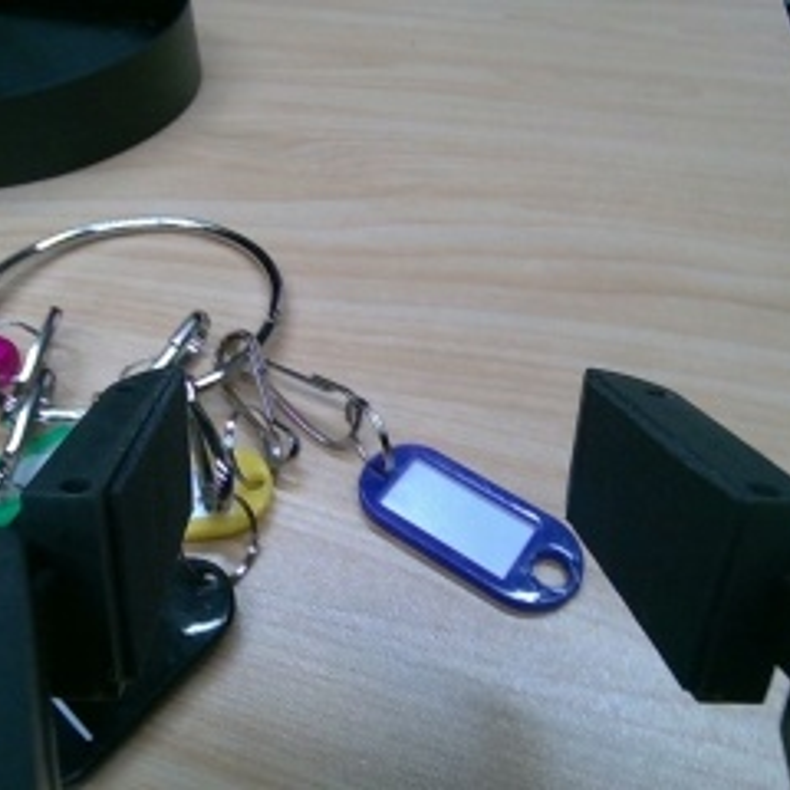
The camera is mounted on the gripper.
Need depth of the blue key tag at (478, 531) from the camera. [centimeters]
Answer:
14.1 centimeters.
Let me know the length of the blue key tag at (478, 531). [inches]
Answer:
1.8 inches.
